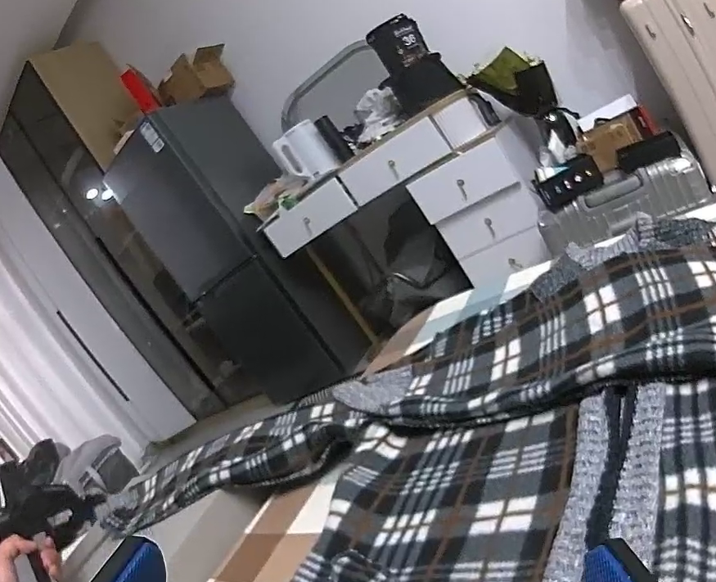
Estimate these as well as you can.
Need depth of point (509, 25) from the camera. A rough figure will do. Answer: Approx. 1.5 metres.
I need to know: is point (305, 321) nearer the camera than point (24, 401) is? True or false? Answer: True.
Point (159, 213) is it farther from camera than point (469, 145)? True or false? Answer: True.
Checking: how far is point (207, 194) from my camera right now? A rough figure will do. Answer: Approx. 1.8 metres.
How far away from the viewer does point (398, 207) sit? A rough figure will do. Answer: Approx. 1.9 metres.
